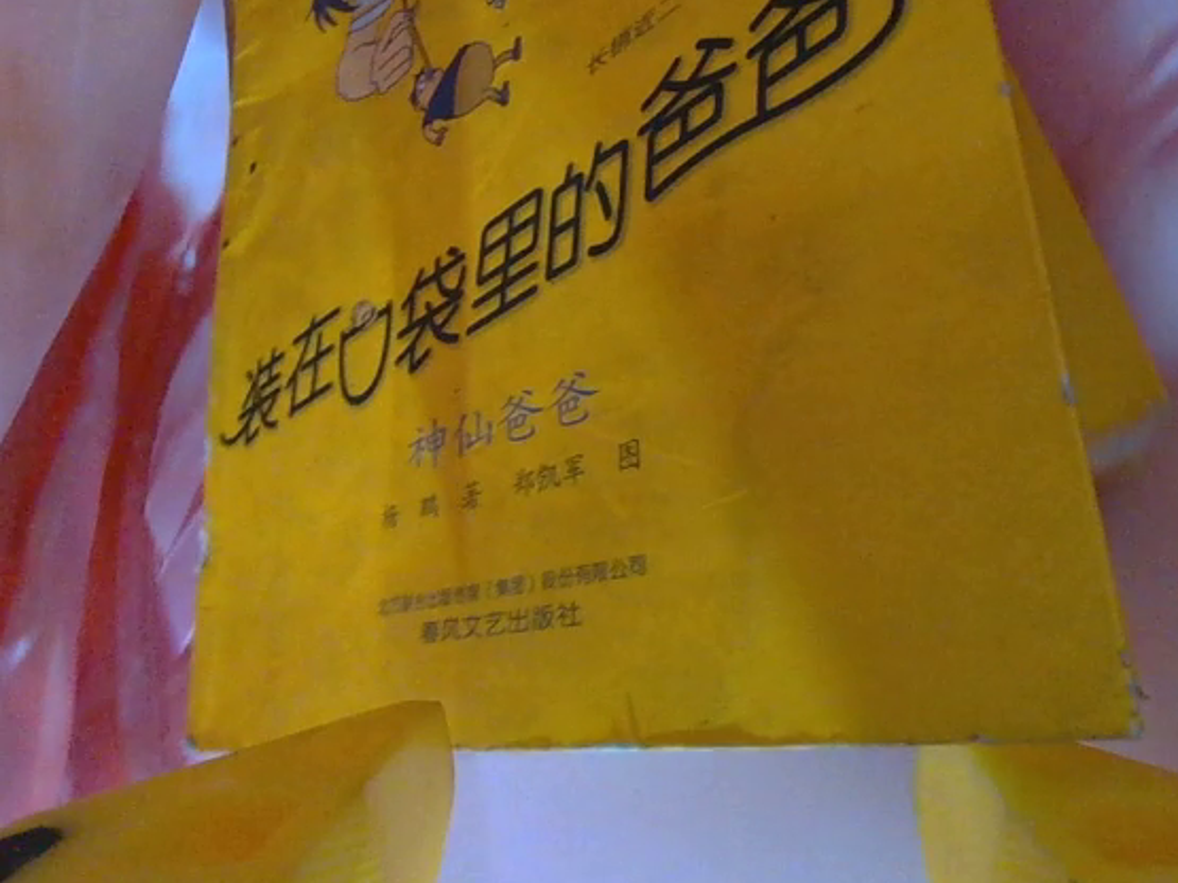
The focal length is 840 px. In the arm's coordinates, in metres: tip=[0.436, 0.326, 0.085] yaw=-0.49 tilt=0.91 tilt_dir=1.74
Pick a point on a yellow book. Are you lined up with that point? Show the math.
Yellow book: at (648, 397)
Spot straight below the gripper: (684, 749)
Gap right in the picture ~ -0.004 m
Gap up in the picture ~ 0.041 m
Picture right, in the arm's axes = (cos(yaw), sin(yaw)) = (cos(-0.49), sin(-0.49)) = (0.882, -0.471)
Picture up, in the arm's axes = (-sin(yaw), cos(yaw)) = (0.471, 0.882)
Move = gap right * picture right + gap up * picture up = -0.004 * (0.882, -0.471) + 0.041 * (0.471, 0.882) = (0.016, 0.038) m
Goal = tip + move = (0.436, 0.326) + (0.016, 0.038) = (0.452, 0.364) m
Distance to move = sqrt(0.016**2 + 0.038**2) = 0.041 m
Lined up (within 0.02 m)? 0.041 >= 0.02, so no
